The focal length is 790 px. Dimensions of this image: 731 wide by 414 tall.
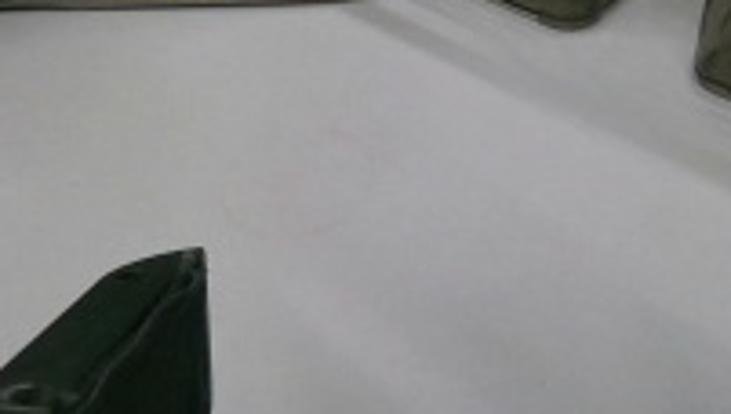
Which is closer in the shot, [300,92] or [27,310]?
[27,310]

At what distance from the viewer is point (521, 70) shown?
0.221 metres

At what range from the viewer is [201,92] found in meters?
0.234

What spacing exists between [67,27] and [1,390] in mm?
228

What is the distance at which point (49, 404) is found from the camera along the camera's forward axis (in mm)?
63

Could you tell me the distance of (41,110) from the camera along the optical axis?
239 millimetres

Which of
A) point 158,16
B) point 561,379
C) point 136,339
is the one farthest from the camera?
point 158,16

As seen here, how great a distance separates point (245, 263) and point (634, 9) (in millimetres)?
140

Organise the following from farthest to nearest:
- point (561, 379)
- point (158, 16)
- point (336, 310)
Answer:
1. point (158, 16)
2. point (336, 310)
3. point (561, 379)

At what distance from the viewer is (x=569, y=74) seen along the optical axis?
21.7 centimetres

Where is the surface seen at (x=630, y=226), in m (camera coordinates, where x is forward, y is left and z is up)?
(0.176, -0.060, -0.005)

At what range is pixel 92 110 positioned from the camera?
0.236 m

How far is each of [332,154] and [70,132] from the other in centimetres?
7.8

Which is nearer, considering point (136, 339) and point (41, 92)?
point (136, 339)

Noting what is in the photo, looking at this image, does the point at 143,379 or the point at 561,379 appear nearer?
the point at 143,379

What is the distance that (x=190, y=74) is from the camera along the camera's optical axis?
242mm

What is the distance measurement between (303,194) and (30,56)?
120mm

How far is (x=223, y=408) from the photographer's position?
159 millimetres

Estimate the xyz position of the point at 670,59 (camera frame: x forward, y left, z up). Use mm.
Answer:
(215, -85, 41)

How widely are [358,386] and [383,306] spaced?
0.020 meters

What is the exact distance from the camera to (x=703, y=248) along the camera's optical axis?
0.553 ft

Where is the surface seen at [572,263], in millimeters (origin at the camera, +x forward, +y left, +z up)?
(172, -46, -12)

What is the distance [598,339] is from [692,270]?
0.028 meters
